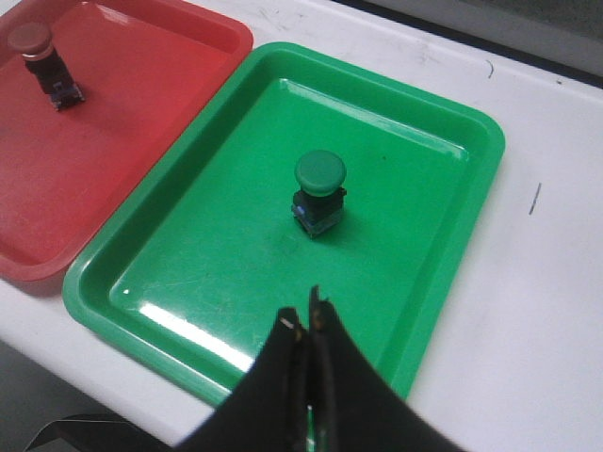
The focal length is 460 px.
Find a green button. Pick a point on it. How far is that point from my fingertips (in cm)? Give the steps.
Where the fingertips would meet: pixel (310, 342), depth ~ 11.7 cm
Green button: pixel (318, 169), depth ~ 33.9 cm
Ahead = object depth - fingertip depth = 33.9 - 11.7 = 22.2 cm
Right of the fingertips ~ 1.2 cm
Down from the fingertips ~ -6.6 cm
Total distance = sqrt(ahead**2 + right**2 + down**2) = sqrt(22.2**2 + 1.2**2 + (-6.6)**2) = 23.2 cm
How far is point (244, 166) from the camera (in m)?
0.429
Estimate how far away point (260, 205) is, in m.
0.409
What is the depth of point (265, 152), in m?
0.438
